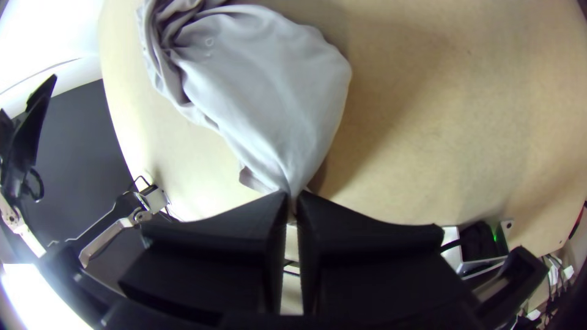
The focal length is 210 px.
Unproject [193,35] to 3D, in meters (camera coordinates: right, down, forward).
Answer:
(-0.099, -0.104, 0.174)

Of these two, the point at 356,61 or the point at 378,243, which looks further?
the point at 356,61

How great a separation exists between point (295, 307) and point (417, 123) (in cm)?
52.3

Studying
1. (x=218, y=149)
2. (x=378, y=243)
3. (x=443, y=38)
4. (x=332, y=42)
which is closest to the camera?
(x=378, y=243)

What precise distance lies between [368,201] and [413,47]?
162 millimetres

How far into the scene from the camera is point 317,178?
0.759ft

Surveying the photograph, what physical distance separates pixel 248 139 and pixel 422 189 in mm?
173

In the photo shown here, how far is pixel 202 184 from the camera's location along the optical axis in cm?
35.2

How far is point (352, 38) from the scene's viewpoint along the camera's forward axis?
16.0 cm

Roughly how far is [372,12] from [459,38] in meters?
0.079

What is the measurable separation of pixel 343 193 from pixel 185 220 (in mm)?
449

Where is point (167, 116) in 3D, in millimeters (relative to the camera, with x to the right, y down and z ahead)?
(-227, -42, 333)

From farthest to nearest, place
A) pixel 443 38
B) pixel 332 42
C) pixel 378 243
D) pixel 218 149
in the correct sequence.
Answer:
pixel 218 149 → pixel 332 42 → pixel 443 38 → pixel 378 243

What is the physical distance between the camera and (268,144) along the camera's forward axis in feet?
0.398

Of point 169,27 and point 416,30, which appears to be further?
point 169,27

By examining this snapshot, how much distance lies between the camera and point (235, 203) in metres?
0.324

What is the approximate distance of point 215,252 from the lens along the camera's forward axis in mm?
36

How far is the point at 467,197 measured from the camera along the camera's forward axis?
155 millimetres

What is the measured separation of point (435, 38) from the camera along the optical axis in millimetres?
127

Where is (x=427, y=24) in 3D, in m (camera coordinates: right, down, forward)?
(0.110, -0.093, 0.125)

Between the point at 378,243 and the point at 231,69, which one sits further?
the point at 231,69

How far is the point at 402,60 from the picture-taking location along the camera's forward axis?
0.485ft

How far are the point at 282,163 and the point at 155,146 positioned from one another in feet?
1.372
